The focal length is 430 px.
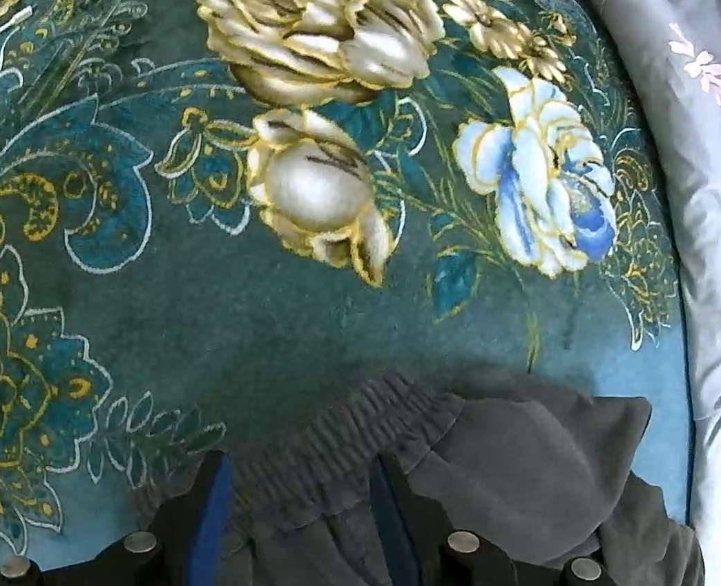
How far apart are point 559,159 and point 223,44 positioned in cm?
29.6

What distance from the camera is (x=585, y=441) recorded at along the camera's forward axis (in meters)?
0.241

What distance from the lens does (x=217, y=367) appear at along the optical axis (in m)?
0.219

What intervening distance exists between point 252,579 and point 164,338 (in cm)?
13.7

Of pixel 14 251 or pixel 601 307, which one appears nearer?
pixel 14 251

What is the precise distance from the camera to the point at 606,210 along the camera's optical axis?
36.6 cm

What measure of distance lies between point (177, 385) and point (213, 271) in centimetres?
6.6

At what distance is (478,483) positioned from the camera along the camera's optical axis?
0.193m

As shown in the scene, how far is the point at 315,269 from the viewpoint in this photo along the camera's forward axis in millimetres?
251

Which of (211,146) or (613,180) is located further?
(613,180)

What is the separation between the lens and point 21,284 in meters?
0.183

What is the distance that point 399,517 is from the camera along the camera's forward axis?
0.280 feet

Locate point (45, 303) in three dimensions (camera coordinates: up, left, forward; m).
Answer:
(0.000, 0.172, 0.188)

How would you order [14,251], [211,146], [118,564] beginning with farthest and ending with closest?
[211,146]
[14,251]
[118,564]

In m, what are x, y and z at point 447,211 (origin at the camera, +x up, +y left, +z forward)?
(0.058, -0.062, 0.295)

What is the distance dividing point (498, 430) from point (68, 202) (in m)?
0.273

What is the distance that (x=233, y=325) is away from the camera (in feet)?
0.744
